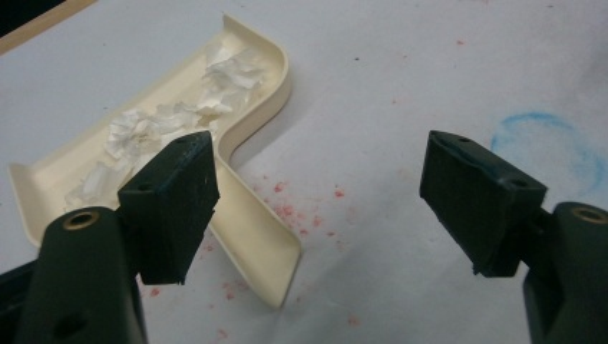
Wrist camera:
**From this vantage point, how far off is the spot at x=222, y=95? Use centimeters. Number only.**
18.8

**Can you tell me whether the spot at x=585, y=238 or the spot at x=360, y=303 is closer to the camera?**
spot at x=585, y=238

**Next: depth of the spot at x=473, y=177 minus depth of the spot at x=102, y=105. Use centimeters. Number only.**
-14.8

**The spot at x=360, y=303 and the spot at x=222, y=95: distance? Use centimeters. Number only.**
13.7

